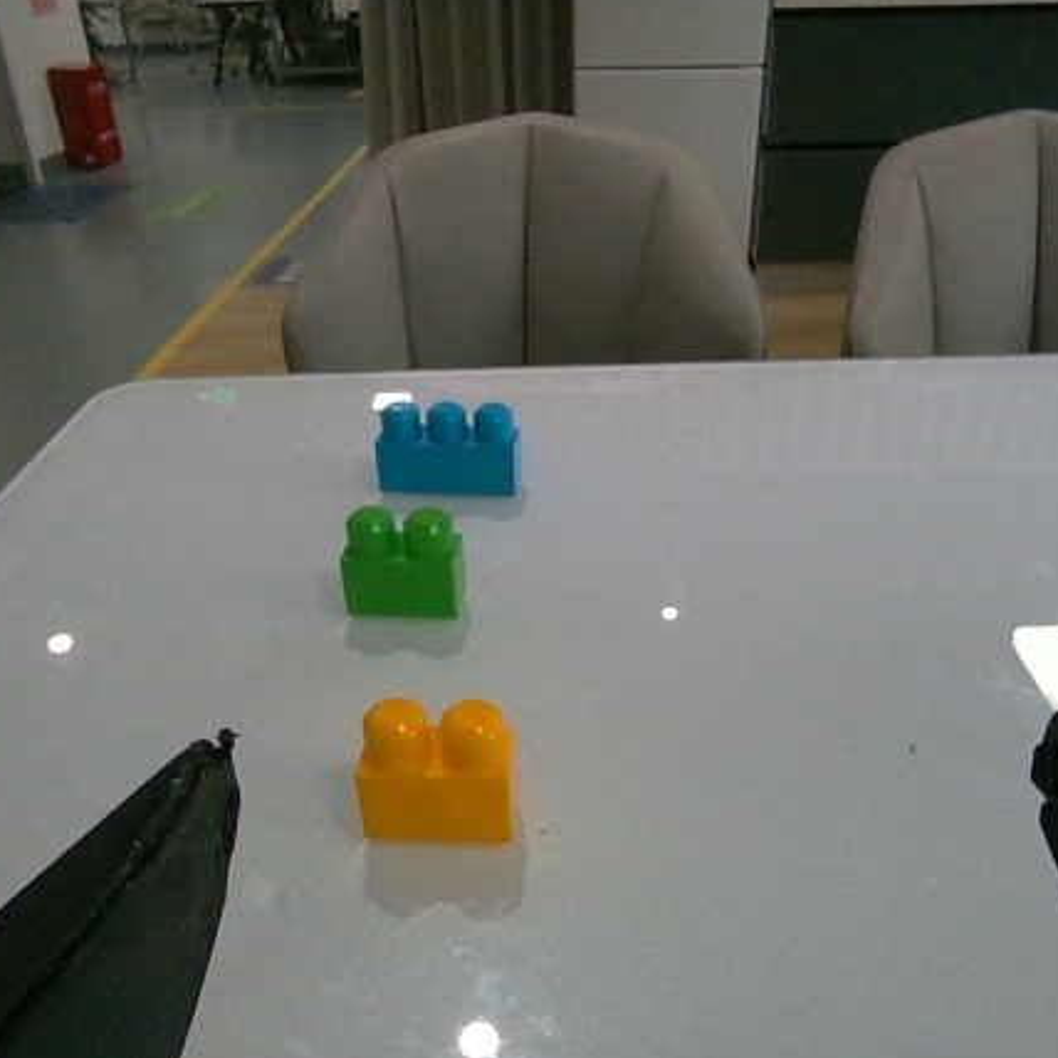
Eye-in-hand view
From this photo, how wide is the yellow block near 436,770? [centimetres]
6.5
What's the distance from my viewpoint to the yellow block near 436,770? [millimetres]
402
